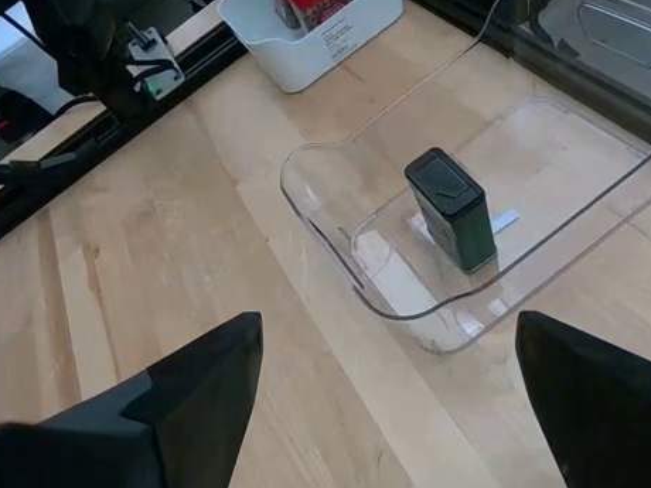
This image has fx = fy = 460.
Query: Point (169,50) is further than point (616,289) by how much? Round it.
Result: around 39 cm
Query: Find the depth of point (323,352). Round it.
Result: around 37 cm
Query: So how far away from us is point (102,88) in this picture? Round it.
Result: around 59 cm
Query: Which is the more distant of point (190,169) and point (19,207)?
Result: point (19,207)
